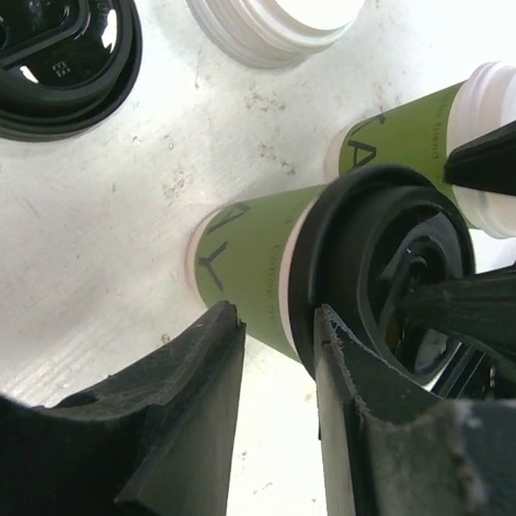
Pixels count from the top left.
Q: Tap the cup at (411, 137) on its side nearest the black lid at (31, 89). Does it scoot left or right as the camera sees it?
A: Right.
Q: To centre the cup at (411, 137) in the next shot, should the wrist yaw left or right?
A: Right.
